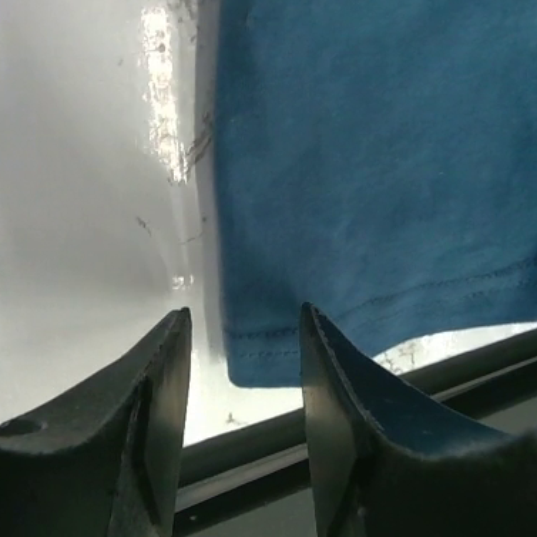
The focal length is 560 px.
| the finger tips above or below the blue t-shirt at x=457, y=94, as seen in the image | below |
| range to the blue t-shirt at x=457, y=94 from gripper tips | 89 mm |
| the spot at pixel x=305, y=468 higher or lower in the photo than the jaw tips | lower |
